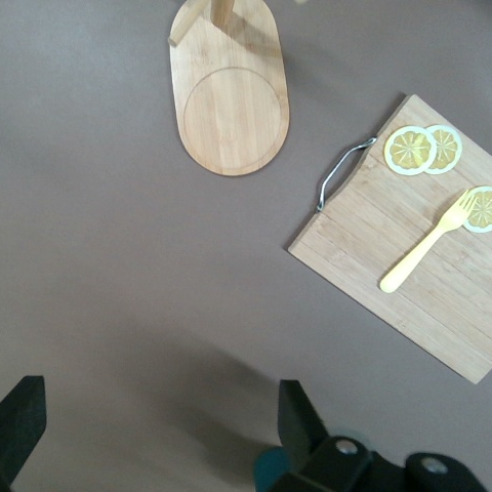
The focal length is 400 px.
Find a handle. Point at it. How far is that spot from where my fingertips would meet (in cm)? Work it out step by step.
Where the fingertips would meet: pixel (162, 400), depth ~ 16.4 cm
Handle: pixel (393, 281), depth ~ 51.4 cm
Ahead = object depth - fingertip depth = 51.4 - 16.4 = 35.0 cm
Right of the fingertips ~ 27.8 cm
Down from the fingertips ~ -2.2 cm
Distance = sqrt(ahead**2 + right**2 + down**2) = sqrt(35.0**2 + 27.8**2 + (-2.2)**2) = 44.8 cm
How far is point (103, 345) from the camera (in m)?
0.57
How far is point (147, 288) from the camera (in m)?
0.55
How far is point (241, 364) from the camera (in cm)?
56.9
